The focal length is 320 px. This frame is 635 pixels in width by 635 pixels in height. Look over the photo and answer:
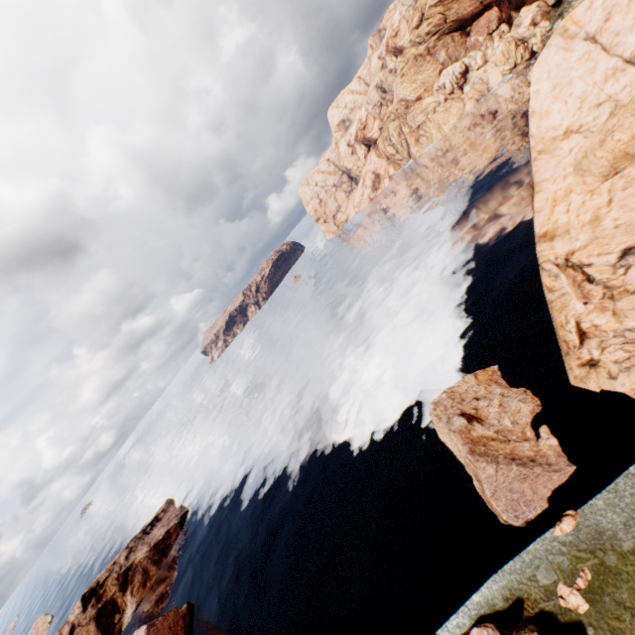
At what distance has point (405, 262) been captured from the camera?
67.0 metres

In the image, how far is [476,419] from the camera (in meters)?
28.8

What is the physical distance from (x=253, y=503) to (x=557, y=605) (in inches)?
1782

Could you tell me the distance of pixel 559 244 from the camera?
85.3 ft

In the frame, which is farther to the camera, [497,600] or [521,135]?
[521,135]

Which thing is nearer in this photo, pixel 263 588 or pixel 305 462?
pixel 263 588

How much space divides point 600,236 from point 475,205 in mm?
38140

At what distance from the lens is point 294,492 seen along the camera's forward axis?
45.8 meters

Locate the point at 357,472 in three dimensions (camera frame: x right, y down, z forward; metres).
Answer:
(4.84, 18.69, 38.22)

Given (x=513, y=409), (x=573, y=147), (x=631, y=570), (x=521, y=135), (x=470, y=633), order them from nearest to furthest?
(x=631, y=570) → (x=470, y=633) → (x=573, y=147) → (x=513, y=409) → (x=521, y=135)

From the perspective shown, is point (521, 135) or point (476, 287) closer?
point (476, 287)

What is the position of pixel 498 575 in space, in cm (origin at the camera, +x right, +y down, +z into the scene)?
(1215, 1734, 2130)

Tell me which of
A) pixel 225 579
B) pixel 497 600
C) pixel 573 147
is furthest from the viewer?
pixel 225 579

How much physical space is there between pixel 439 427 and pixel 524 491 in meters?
9.07

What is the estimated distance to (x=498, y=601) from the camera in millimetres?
20141

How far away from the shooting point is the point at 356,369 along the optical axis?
54312 millimetres

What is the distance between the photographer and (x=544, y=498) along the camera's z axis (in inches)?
868

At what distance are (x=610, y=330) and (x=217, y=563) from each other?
59.2m

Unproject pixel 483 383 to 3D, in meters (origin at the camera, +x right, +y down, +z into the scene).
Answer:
(16.19, 6.43, 30.92)

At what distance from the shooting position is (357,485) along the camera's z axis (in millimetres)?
36844

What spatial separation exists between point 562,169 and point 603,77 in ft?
18.1

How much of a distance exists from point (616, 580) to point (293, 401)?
54.8m

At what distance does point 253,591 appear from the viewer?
39281 mm
